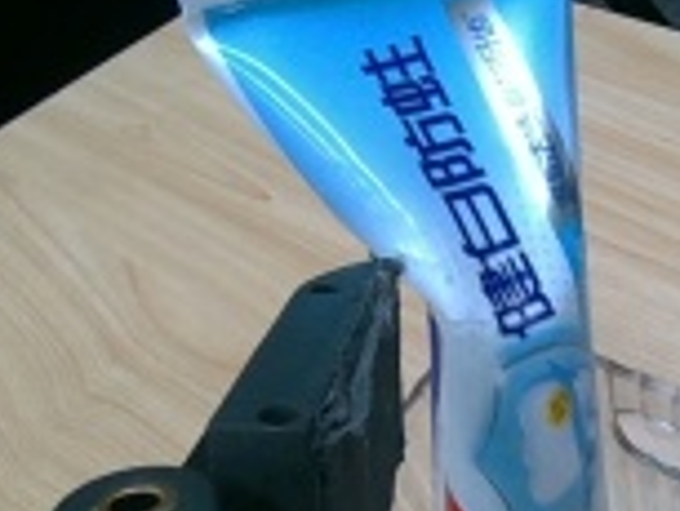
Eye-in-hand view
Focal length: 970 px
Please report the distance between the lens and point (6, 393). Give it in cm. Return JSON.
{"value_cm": 37.6}
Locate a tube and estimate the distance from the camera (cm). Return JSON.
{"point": [477, 175], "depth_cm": 12.4}
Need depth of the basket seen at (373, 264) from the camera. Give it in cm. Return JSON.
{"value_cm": null}
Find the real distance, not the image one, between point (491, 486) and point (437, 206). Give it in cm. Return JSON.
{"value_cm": 3.7}
